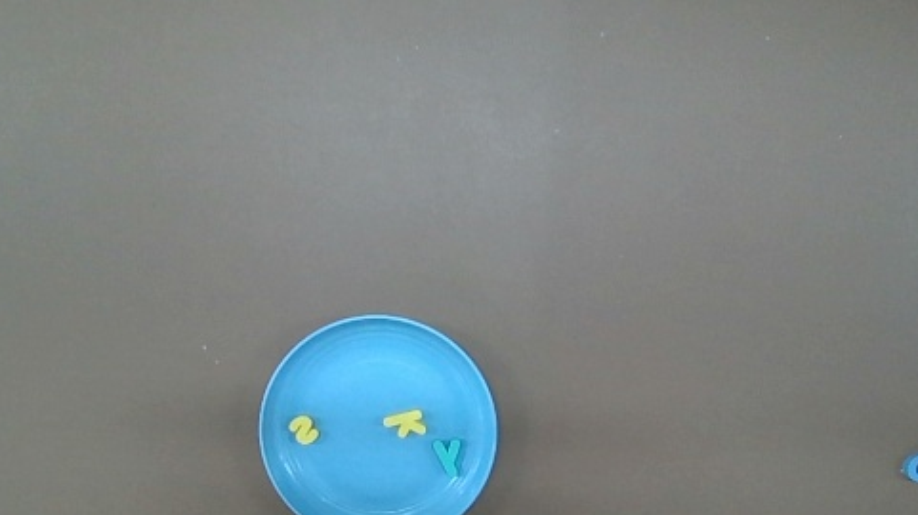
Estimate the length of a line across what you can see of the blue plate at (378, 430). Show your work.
Physical size: about 19.8 cm
Edge pixels: (260, 431), (497, 431)
Size in the image = 497 - 260 = 237 px
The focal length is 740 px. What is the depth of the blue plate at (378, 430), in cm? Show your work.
Distance = focal length * physical size / size in the image = 740 * 19.8 / 237 = 61.8 cm
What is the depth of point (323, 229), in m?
0.62
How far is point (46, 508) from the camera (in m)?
0.65
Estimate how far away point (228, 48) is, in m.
0.60
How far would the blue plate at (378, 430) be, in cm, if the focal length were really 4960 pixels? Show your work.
Distance = focal length * physical size / size in the image = 4960 * 19.8 / 237 = 414.4 cm
